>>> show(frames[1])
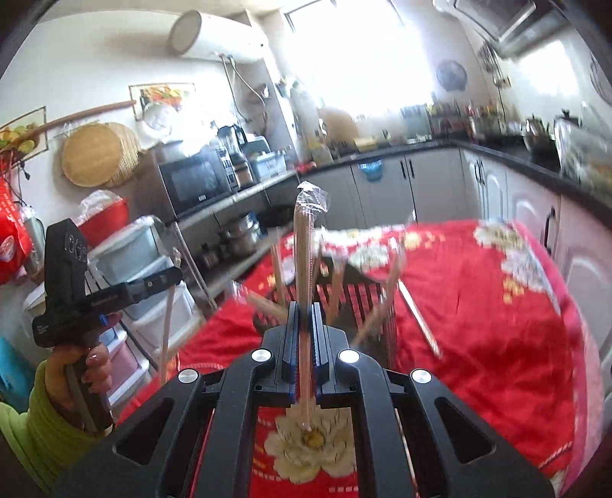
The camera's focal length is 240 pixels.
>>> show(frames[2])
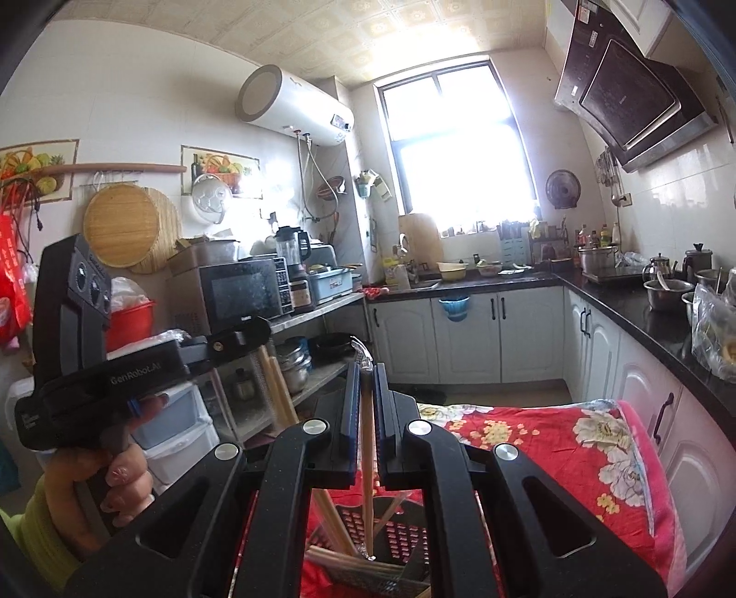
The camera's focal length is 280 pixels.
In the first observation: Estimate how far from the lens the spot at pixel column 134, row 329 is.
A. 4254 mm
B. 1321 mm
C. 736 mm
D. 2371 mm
C.
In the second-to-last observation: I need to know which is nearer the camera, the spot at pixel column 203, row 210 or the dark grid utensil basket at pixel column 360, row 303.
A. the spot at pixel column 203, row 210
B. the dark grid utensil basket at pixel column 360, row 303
B.
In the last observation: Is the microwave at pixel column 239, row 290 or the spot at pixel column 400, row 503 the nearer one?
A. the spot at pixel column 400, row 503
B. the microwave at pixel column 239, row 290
A.
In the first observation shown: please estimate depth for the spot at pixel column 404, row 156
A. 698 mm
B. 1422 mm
B.
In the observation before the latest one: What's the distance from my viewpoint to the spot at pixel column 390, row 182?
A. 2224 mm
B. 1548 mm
B.
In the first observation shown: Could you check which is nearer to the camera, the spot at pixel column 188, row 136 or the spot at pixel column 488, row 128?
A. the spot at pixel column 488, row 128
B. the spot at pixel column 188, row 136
A.
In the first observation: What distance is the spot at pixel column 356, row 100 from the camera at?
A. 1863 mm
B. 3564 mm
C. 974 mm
A.
